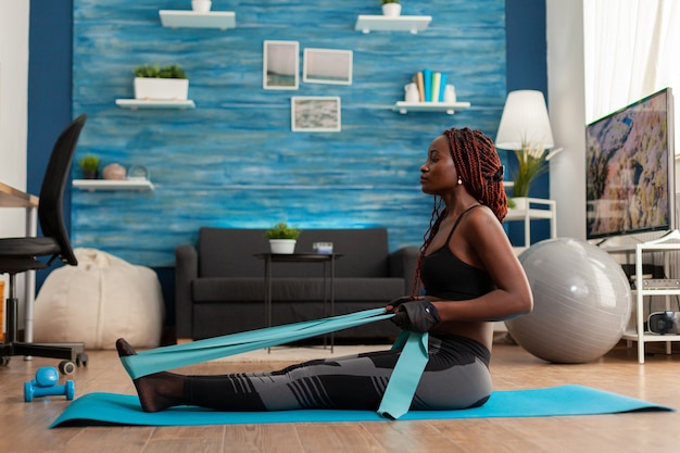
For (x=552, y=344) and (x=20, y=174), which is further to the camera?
(x=20, y=174)

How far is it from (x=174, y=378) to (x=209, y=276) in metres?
3.87

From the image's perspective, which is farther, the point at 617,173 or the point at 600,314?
the point at 617,173

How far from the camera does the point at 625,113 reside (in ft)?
16.2

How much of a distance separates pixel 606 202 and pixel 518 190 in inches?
41.2

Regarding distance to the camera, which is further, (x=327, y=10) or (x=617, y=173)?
(x=327, y=10)

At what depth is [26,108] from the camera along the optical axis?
20.8 ft

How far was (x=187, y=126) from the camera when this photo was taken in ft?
21.2

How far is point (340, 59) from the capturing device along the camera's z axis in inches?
259

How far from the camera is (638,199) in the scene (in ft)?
15.5

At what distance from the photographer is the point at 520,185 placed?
6.11 m

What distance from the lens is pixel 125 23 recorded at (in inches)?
255

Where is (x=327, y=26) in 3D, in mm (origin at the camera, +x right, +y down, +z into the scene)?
(-95, -1518, 6590)

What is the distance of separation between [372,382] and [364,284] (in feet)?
10.7

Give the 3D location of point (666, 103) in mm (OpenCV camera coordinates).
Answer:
(1662, -625, 4418)

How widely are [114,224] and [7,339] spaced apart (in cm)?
224

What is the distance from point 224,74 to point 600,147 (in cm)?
283

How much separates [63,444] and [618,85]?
4.57 m

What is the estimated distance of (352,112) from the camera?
21.6ft

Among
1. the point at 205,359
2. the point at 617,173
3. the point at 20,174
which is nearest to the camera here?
the point at 205,359

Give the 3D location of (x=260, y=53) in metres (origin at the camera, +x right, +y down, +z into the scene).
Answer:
(-0.60, -1.30, 6.55)

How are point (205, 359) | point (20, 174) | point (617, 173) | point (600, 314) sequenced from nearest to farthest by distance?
1. point (205, 359)
2. point (600, 314)
3. point (617, 173)
4. point (20, 174)

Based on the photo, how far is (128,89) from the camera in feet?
21.1
